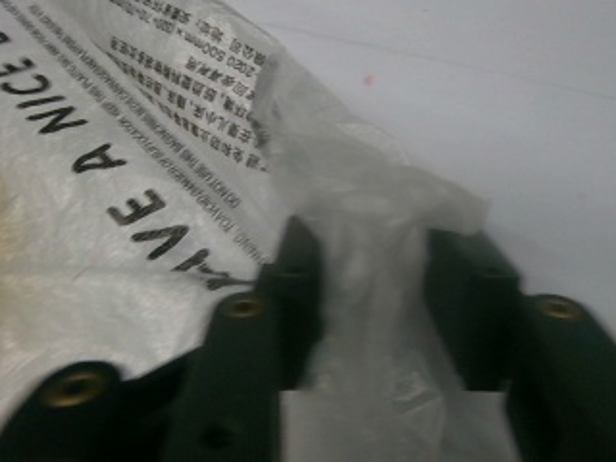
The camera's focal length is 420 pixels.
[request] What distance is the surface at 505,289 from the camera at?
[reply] 0.071 m
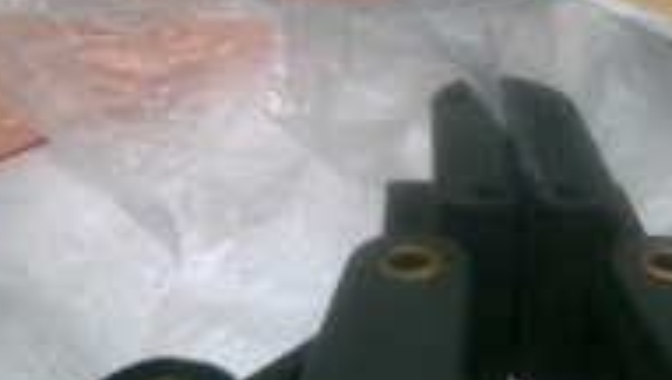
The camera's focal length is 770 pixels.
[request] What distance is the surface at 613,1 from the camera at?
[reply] 0.465 m
